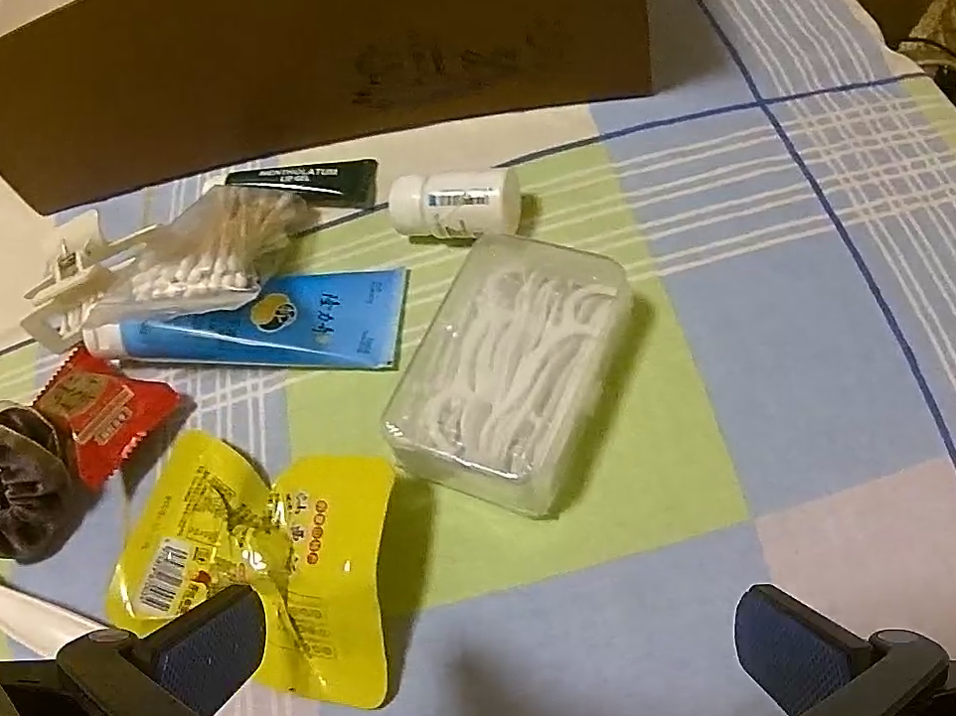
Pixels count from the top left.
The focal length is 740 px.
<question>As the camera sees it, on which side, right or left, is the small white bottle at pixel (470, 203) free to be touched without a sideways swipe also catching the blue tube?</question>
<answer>right</answer>
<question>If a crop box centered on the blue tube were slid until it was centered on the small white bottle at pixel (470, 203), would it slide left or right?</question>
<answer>right</answer>
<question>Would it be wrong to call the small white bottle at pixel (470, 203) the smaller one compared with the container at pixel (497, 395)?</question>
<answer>no</answer>
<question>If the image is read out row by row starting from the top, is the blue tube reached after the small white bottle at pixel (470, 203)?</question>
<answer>yes</answer>
